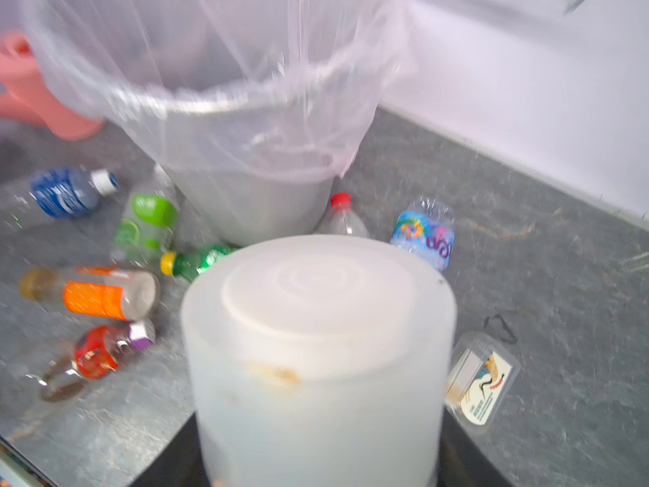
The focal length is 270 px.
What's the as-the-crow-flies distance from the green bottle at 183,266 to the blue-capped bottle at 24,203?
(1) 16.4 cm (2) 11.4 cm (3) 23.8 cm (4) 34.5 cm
3
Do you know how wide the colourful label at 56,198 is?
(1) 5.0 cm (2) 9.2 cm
1
